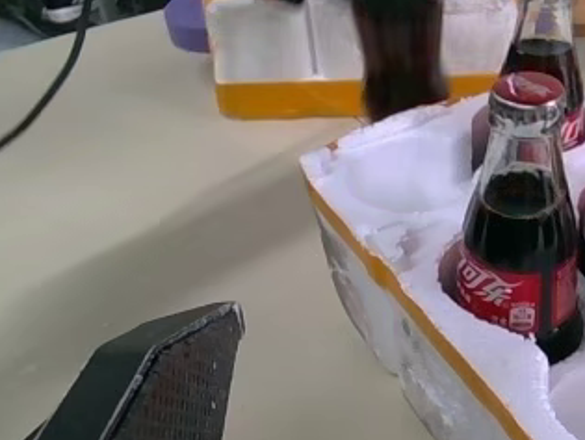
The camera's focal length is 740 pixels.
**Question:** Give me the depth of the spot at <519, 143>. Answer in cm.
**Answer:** 26.2 centimeters

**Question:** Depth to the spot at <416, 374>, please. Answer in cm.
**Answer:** 33.4 centimeters

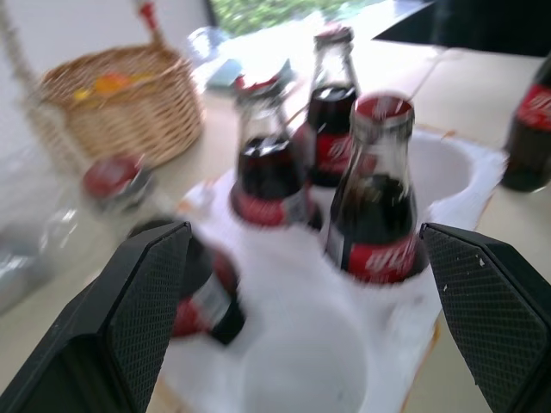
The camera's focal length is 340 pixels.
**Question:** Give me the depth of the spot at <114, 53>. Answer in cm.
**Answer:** 49.7 centimeters

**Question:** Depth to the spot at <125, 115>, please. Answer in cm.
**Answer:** 38.9 centimeters

